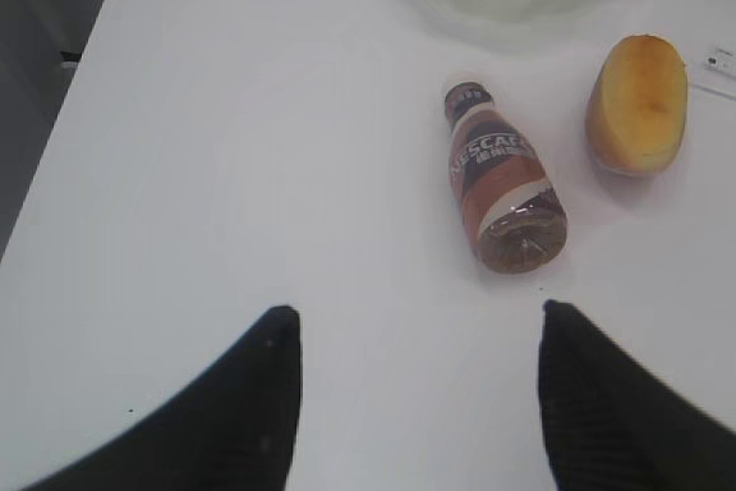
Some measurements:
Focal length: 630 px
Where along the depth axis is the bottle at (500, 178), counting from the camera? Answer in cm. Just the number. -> 36.7
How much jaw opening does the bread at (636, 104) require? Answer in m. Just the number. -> 0.061
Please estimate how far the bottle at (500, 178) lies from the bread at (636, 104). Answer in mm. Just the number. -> 104
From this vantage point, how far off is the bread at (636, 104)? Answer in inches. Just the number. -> 15.5
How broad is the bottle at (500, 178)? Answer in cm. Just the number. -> 5.6
